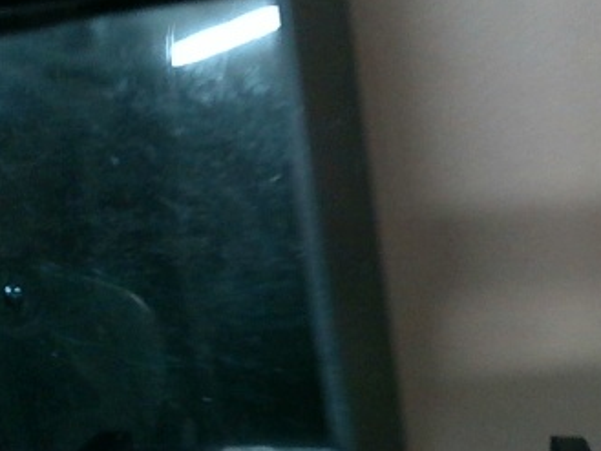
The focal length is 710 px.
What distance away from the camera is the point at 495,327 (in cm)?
24.5

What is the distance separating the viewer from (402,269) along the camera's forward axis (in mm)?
252

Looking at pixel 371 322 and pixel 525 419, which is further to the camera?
pixel 525 419

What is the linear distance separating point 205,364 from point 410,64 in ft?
0.44

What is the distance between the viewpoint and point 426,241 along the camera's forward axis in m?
0.25

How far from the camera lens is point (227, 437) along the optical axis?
27.5 cm

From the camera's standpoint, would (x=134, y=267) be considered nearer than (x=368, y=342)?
No

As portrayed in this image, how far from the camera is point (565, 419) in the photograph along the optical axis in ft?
0.79

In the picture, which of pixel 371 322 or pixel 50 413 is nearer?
pixel 371 322

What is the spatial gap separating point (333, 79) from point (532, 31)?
0.239 ft

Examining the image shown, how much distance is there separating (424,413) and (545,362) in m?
0.05

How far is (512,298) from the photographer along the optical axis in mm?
242

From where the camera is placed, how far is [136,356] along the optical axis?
0.926ft

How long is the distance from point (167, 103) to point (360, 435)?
139 mm

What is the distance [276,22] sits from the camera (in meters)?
0.25

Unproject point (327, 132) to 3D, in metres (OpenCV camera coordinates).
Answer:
(0.008, -0.026, 0.198)

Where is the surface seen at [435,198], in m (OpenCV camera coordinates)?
(0.048, -0.010, 0.245)
